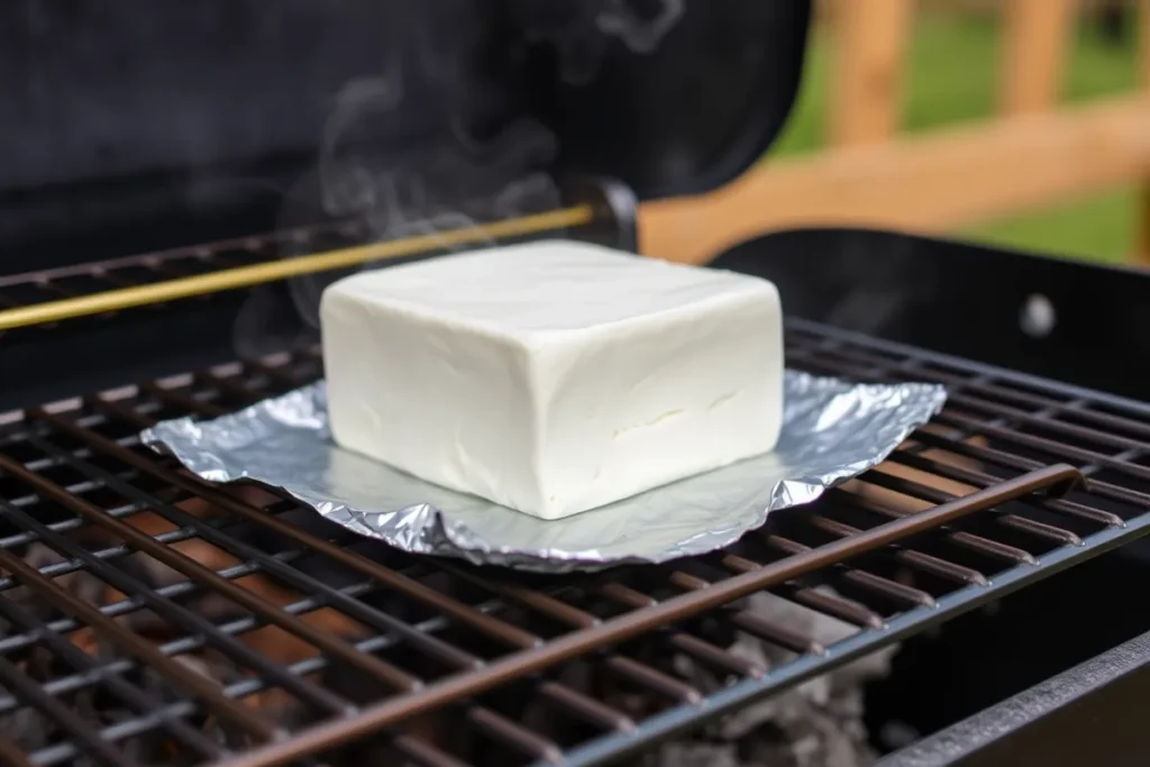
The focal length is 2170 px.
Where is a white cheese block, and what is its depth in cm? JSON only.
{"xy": [553, 372], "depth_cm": 55.1}
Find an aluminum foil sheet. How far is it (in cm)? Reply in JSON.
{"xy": [566, 542], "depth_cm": 53.4}
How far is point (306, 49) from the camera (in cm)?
69.0
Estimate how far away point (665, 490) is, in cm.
57.7
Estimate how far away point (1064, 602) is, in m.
0.60
